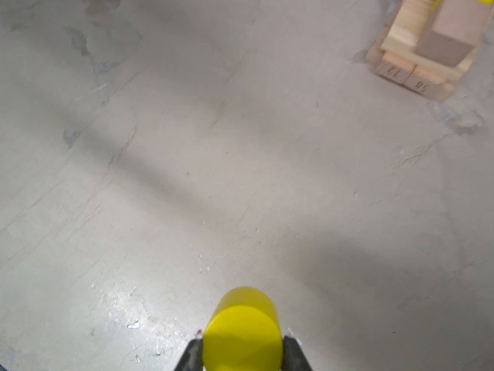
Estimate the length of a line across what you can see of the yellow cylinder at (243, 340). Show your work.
Actual size: about 2.8 cm
Edges: (203, 340), (282, 340)
Apparent size = 282 - 203 = 79 px
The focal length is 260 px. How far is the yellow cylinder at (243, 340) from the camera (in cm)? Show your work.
Depth = focal length * actual size / apparent size = 260 * 2.8 / 79 = 9.2 cm
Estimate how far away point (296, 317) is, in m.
0.200
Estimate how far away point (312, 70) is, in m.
0.233
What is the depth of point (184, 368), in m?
0.078
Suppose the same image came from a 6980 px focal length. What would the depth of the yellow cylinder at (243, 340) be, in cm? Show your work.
Depth = focal length * actual size / apparent size = 6980 * 2.8 / 79 = 247.4 cm
